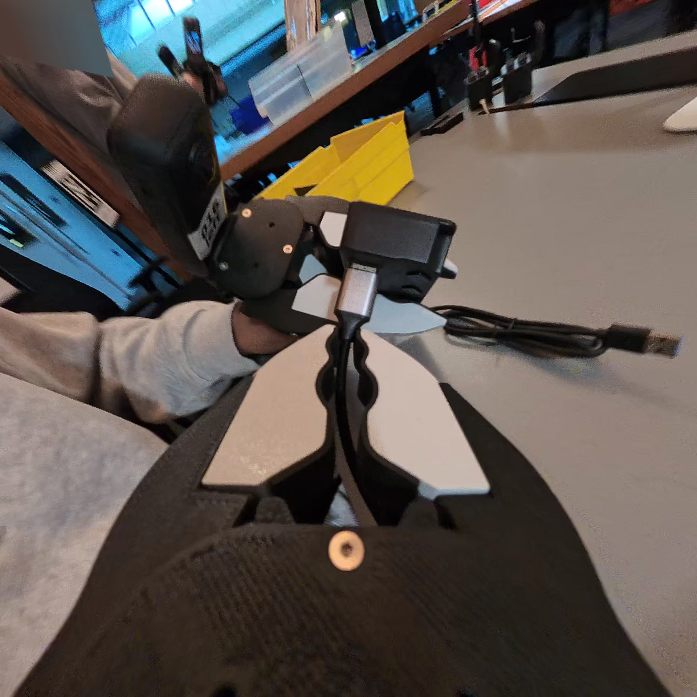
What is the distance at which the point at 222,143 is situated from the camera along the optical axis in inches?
59.86

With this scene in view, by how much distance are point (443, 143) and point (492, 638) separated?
0.747 m

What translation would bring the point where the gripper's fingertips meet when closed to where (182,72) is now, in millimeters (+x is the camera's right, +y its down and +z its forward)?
(-398, -657, 557)

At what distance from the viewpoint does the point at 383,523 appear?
191 millimetres

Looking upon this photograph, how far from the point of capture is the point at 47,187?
4.301 meters

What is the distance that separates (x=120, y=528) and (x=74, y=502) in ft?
0.672

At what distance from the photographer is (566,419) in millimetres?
183

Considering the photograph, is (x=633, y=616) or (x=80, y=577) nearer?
(x=633, y=616)

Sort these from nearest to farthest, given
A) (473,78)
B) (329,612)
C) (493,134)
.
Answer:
(329,612) < (493,134) < (473,78)

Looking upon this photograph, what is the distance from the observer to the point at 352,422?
25.7 centimetres

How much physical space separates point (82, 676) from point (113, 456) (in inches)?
9.80

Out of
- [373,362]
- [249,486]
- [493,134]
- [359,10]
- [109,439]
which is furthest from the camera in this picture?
[359,10]

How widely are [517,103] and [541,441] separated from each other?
68.2 centimetres

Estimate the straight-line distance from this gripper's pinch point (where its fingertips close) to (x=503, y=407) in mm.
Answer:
134

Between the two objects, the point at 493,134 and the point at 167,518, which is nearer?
the point at 167,518

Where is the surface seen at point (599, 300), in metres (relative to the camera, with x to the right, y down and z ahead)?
(0.193, -0.037, 0.225)

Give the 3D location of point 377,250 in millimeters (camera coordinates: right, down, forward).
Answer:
(13, -44, 131)

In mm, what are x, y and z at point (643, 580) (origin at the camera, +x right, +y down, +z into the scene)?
(130, 102, 129)

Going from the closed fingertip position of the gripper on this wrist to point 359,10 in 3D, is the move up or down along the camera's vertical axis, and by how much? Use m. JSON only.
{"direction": "up", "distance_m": 3.437}

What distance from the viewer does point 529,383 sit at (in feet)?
0.682

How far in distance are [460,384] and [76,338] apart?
37.3 cm

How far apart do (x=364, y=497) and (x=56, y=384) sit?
0.293 m

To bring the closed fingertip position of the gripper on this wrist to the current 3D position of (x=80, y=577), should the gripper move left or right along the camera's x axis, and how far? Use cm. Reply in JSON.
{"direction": "left", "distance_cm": 15.6}

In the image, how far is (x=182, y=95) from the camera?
11.5 cm

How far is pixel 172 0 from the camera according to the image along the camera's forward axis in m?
4.206

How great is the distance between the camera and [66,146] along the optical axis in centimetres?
127.9

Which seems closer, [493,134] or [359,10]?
[493,134]
